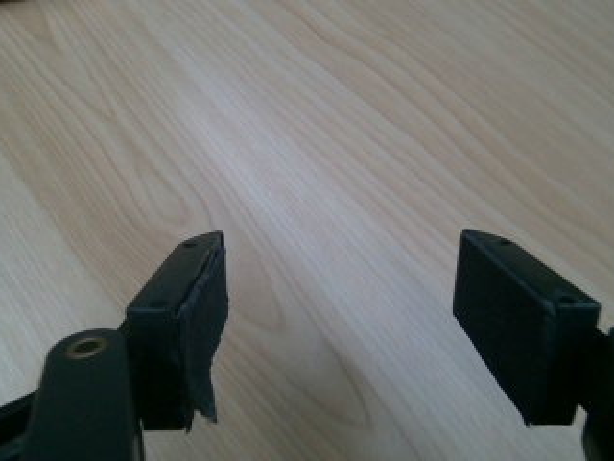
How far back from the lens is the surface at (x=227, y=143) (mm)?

164 millimeters

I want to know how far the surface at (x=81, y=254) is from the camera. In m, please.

0.134 meters

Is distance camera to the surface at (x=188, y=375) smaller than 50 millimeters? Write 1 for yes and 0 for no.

0

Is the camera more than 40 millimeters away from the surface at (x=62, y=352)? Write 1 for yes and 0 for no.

1

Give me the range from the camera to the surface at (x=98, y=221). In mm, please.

140 millimeters

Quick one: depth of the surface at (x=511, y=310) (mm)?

77 millimeters

